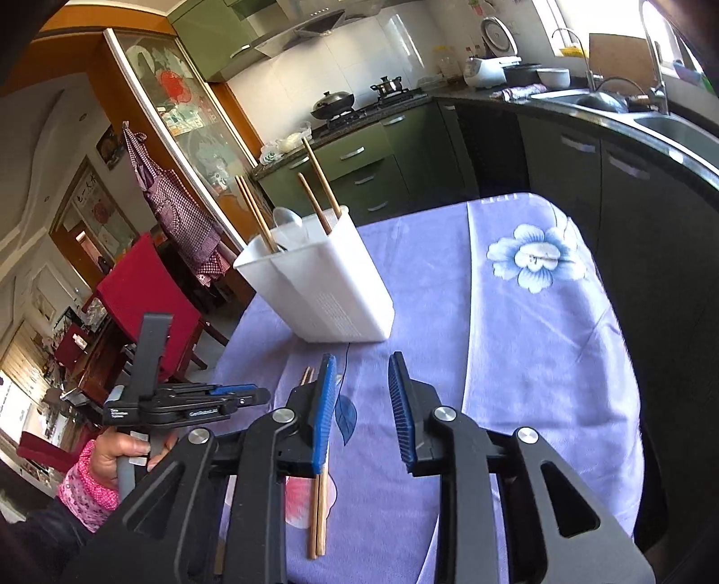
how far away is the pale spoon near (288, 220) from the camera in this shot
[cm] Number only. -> 29.9
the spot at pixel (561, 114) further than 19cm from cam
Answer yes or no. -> Yes.
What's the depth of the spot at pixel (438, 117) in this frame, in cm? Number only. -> 140.1
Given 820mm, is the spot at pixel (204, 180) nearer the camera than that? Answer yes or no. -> No.
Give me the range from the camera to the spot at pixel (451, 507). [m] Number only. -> 0.045
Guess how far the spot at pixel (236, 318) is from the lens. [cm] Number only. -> 203.6
